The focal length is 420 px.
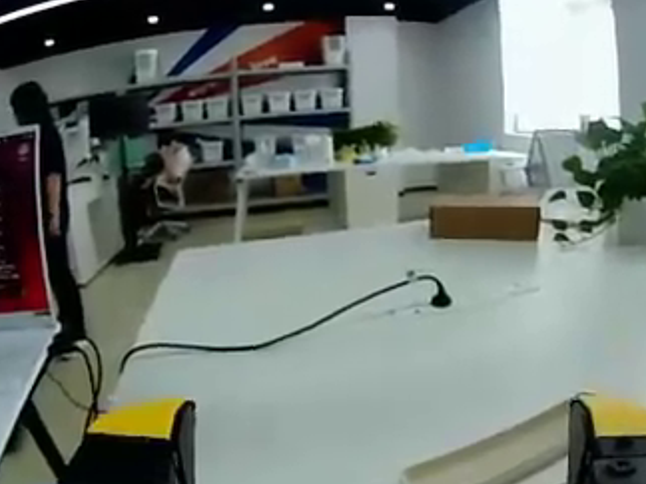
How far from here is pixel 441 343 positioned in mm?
604

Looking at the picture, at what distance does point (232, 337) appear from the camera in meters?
0.685

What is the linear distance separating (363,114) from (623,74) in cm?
389.8

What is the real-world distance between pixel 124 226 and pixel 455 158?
361.9 centimetres

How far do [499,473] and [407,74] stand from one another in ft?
21.117

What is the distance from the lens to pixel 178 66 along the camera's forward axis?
229.94 inches

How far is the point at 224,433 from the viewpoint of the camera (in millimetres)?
451

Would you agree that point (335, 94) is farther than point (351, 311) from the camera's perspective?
Yes

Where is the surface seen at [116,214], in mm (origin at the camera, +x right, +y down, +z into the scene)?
(-2355, -272, 4372)

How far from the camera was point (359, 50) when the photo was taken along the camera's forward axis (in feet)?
19.141

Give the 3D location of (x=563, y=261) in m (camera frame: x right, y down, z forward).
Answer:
(0.542, 0.053, 0.850)

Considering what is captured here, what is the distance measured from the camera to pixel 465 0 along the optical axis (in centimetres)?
500.1

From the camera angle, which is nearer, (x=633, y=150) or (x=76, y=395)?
(x=633, y=150)

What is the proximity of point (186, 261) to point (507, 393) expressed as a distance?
0.904 meters

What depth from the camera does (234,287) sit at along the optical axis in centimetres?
90.6

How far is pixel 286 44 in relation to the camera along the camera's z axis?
5.860 m

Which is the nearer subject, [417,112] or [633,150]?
[633,150]
